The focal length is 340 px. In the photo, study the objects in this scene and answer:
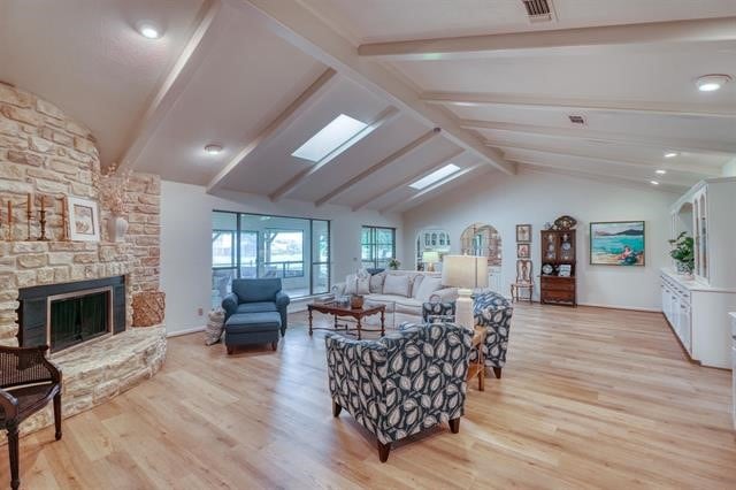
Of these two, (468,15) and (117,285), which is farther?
(117,285)

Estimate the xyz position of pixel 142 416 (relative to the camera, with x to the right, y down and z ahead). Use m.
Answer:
(-1.88, 1.43, 2.87)

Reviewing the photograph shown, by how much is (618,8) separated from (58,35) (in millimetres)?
4010

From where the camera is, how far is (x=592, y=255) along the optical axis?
7.76 meters

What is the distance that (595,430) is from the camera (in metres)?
2.64

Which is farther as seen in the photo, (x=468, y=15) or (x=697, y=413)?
(x=697, y=413)

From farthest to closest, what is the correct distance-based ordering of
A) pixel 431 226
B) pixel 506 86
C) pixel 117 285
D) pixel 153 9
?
pixel 431 226, pixel 117 285, pixel 506 86, pixel 153 9

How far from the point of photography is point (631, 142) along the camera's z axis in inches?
160

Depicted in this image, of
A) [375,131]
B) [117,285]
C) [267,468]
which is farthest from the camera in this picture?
[375,131]

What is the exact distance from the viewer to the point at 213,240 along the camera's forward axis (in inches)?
247

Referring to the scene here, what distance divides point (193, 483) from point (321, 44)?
128 inches

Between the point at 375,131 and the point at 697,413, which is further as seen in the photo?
the point at 375,131

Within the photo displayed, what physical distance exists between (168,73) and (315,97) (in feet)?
4.92

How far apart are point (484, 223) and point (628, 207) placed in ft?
10.2

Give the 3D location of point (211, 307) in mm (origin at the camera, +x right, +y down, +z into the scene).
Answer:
(-2761, 1103, 6066)

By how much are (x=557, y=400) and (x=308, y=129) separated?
14.4ft

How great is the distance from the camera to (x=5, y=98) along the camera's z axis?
3.08 meters

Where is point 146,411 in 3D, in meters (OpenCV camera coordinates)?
(-1.91, 1.43, 2.97)

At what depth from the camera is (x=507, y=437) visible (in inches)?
101

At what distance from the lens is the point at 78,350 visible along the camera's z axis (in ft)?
11.7

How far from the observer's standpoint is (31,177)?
3.32m

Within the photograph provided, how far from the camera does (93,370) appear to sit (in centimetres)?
308

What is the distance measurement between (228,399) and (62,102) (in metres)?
3.38
